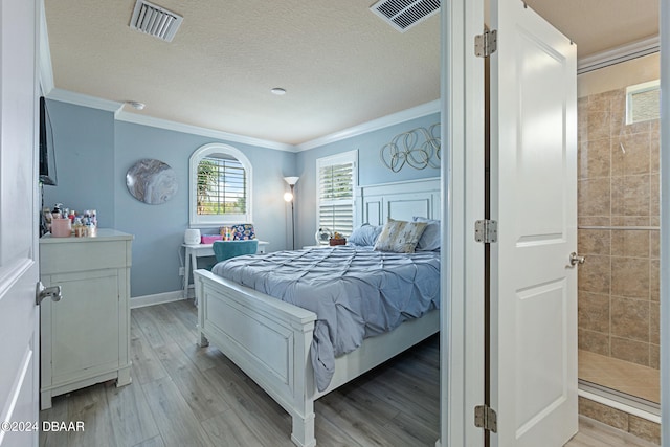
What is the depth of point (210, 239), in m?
4.594
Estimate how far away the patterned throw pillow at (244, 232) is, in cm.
492.2
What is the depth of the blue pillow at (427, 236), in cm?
316.0
